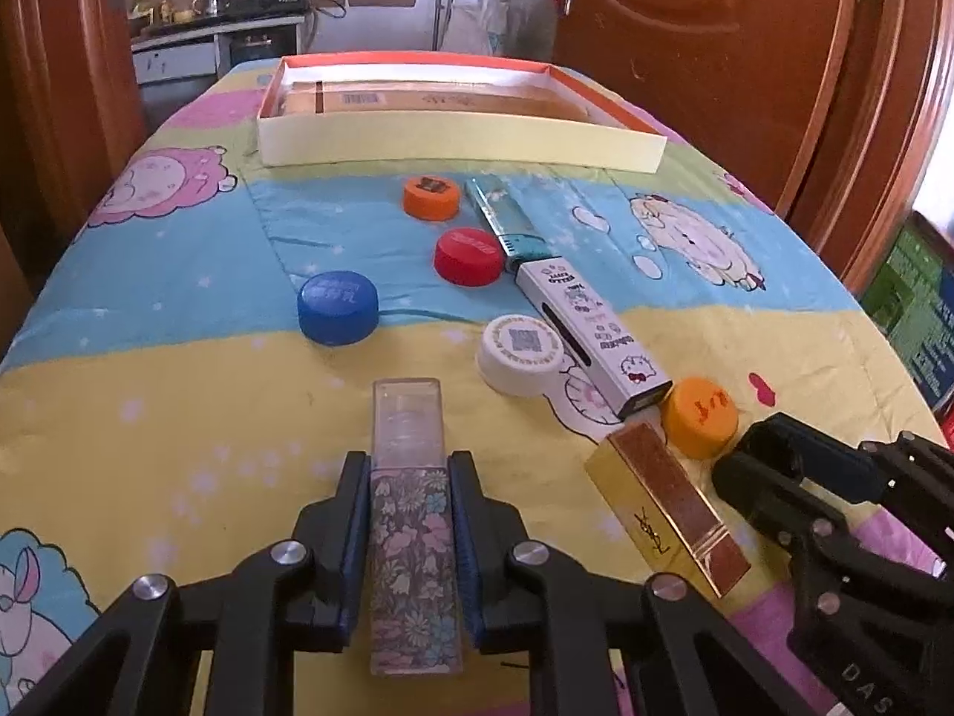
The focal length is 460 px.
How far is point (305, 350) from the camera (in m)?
0.157
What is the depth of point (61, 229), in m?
0.237
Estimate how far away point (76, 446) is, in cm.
12.0
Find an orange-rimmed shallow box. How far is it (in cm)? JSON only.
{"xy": [335, 128], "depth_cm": 24.9}
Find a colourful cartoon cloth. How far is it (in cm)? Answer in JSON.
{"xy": [162, 420], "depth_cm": 13.1}
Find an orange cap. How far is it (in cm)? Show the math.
Pixel: (434, 199)
Opposite edges: (402, 198), (459, 198)
Span in the image = 459 - 402 = 57 px
Actual span ≈ 2.9 cm
Depth = focal length * actual span / span in the image = 460 * 2.9 / 57 = 23.4 cm
